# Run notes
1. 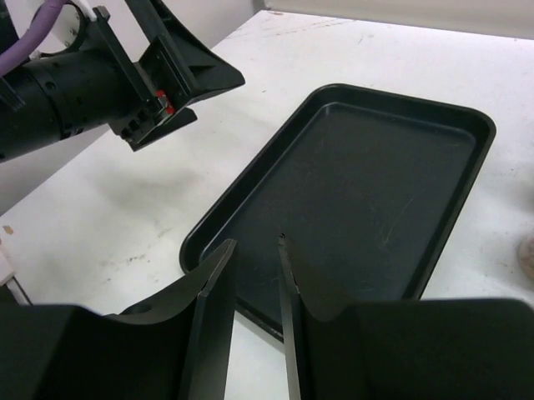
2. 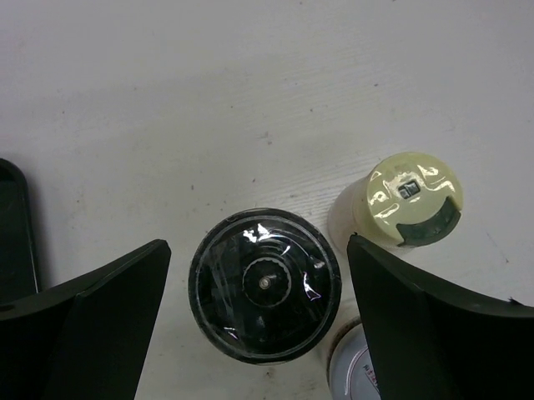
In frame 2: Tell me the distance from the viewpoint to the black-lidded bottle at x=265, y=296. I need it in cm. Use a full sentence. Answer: The black-lidded bottle at x=265, y=296 sits 13.1 cm from the camera.
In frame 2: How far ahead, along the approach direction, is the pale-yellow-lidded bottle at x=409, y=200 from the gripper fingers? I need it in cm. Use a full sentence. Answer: In the gripper's forward direction, the gap from the tips to the pale-yellow-lidded bottle at x=409, y=200 measures 2.1 cm.
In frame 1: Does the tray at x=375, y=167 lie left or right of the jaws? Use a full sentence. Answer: In the photo, the tray at x=375, y=167 is found to the right of the gripper.
